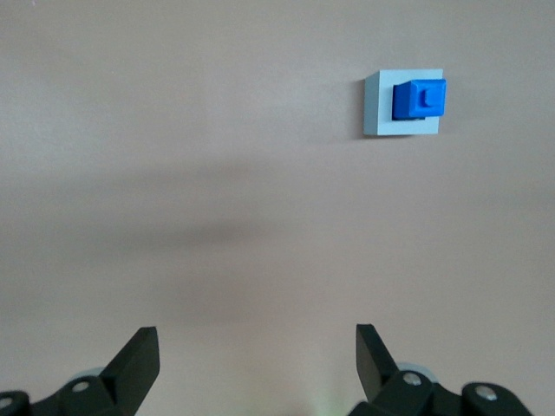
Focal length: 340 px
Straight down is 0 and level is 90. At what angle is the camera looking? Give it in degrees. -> 12
